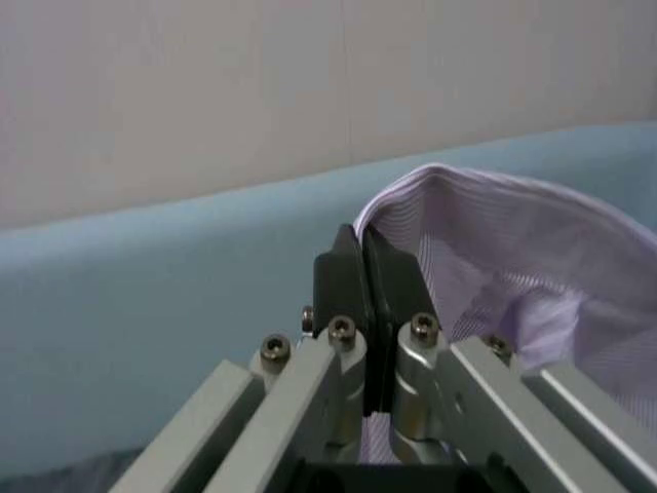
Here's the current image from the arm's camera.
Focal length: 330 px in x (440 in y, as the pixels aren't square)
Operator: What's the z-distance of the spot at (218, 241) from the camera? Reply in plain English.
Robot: Roughly 24.1 inches.
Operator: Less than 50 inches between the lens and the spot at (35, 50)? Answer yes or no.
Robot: yes
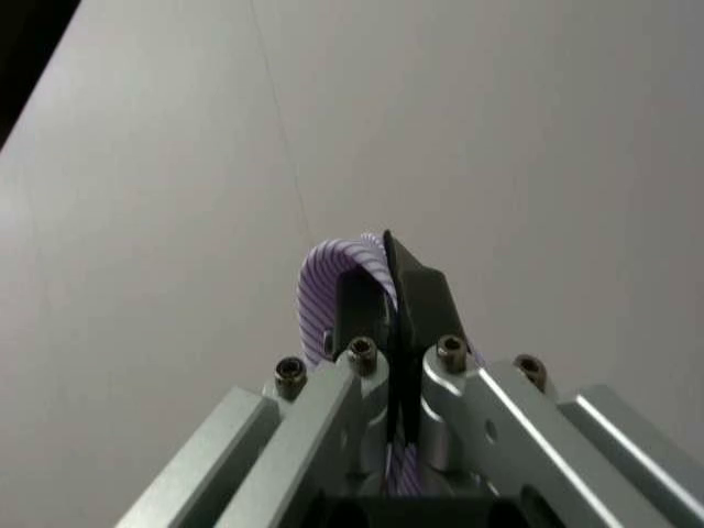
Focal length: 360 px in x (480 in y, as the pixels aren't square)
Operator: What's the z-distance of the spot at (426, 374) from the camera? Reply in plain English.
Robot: Roughly 3.7 inches.
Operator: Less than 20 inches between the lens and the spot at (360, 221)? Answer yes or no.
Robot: no
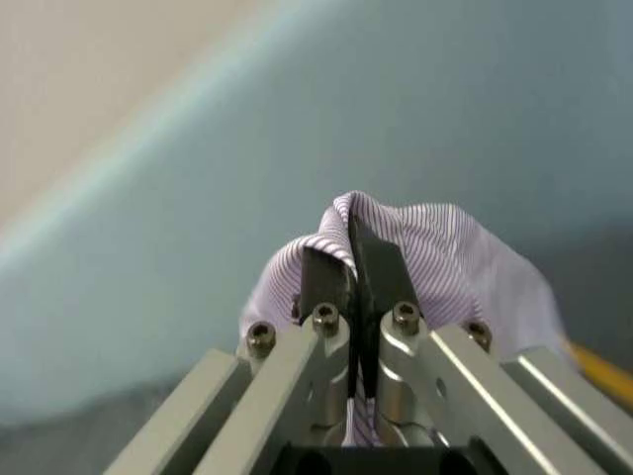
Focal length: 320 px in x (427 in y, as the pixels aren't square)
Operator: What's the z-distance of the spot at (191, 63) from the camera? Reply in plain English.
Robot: Roughly 22.0 inches.
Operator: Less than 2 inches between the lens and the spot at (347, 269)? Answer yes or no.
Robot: no
